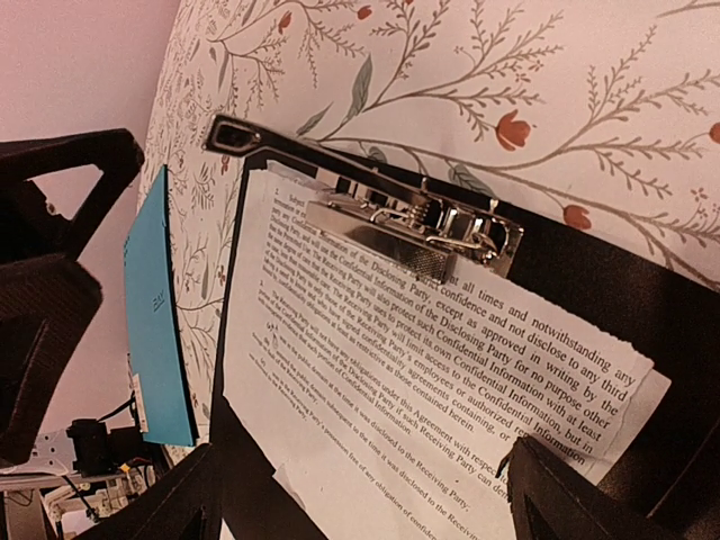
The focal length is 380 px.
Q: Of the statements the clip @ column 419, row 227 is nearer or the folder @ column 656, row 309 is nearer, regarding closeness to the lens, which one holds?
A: the folder is nearer
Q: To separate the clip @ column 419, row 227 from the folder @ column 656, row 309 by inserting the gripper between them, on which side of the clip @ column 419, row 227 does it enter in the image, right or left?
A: right
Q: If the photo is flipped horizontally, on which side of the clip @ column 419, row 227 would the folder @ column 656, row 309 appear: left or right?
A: left
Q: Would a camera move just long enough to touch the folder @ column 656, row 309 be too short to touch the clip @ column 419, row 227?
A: yes
